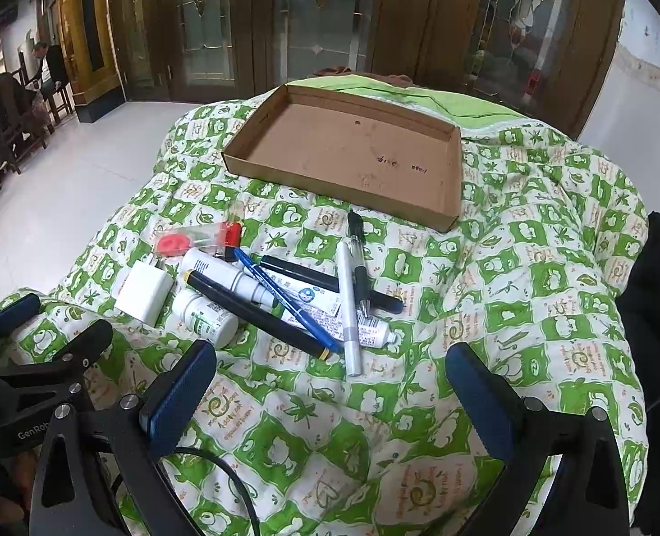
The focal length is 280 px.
closest between the surface at (337, 311) and the surface at (550, 318): surface at (550, 318)
closest between the surface at (141, 84) and the surface at (345, 219): surface at (345, 219)
closest between the surface at (117, 178) and the surface at (359, 186): surface at (359, 186)
distance from camera to the surface at (249, 92) (cm): 133.3
distance between the surface at (345, 219) and the surface at (141, 84) (cm): 250.6
measured distance the surface at (359, 186) to the surface at (249, 92) (cm): 143.9
point-to-point distance the surface at (550, 318)–the surface at (337, 311) (cm): 18.5
